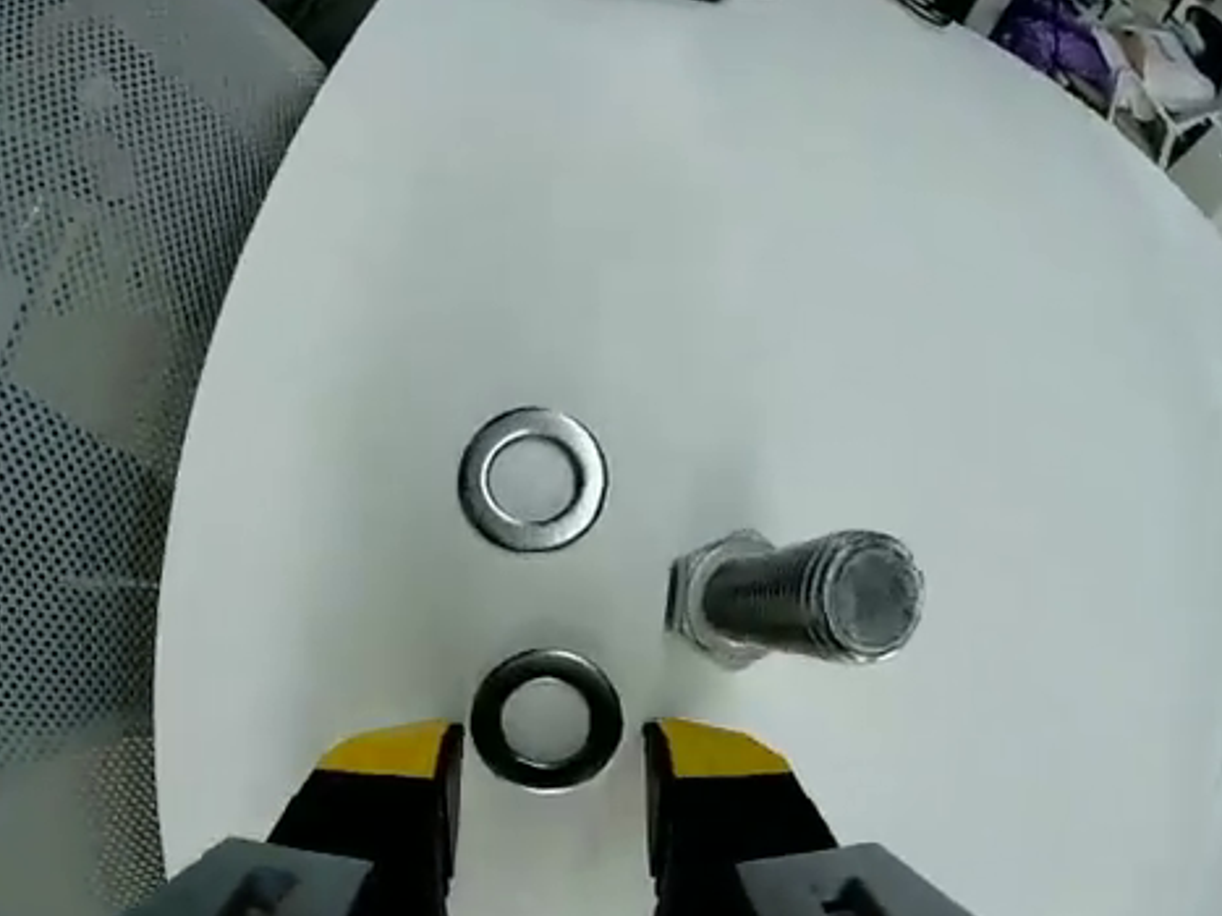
<question>The washer @ column 508, row 532 less wide than 2 cm?</question>
<answer>no</answer>
<question>Give me the depth of the washer @ column 508, row 532. (Unit: cm) Leave out the unit.</question>
<answer>13.5</answer>
